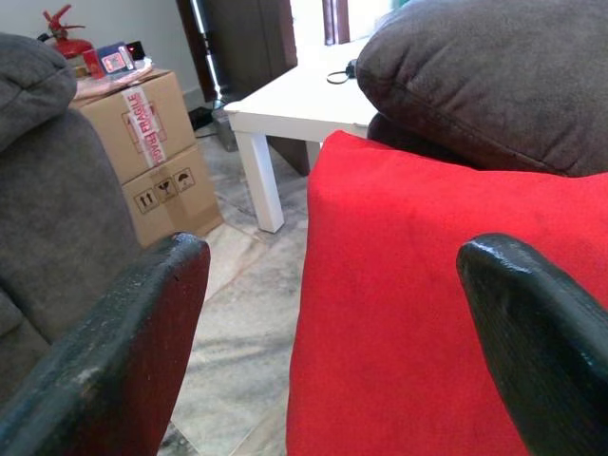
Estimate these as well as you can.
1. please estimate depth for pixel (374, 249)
29.4 centimetres
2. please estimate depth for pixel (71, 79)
53.1 centimetres
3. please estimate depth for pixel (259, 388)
70.3 centimetres
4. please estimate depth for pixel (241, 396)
69.6 centimetres
